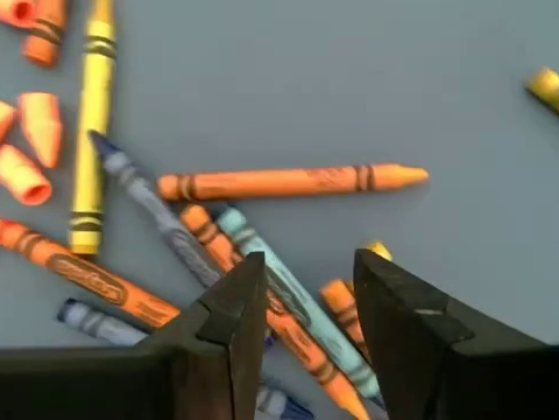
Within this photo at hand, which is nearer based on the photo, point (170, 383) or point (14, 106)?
point (170, 383)

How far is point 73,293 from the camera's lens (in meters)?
0.128

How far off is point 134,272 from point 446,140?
121 millimetres

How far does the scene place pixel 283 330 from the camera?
12.6 centimetres

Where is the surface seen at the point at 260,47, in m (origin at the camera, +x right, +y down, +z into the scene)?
(-0.007, -0.059, 0.138)

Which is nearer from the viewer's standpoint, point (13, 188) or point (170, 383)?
point (170, 383)

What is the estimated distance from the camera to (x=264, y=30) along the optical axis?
0.454 feet

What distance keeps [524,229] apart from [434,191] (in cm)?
3.6

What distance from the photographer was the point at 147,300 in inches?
4.90

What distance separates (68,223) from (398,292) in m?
0.111

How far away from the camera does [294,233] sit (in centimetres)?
13.4

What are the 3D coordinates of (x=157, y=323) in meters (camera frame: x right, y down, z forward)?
(-0.040, 0.037, 0.124)

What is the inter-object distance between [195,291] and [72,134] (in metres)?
0.070

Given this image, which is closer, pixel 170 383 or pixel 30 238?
pixel 170 383

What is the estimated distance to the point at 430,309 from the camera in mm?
70

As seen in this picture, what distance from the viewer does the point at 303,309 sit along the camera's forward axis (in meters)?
0.128

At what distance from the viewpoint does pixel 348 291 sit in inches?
5.12

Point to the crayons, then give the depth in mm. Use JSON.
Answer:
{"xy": [291, 181], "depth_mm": 129}
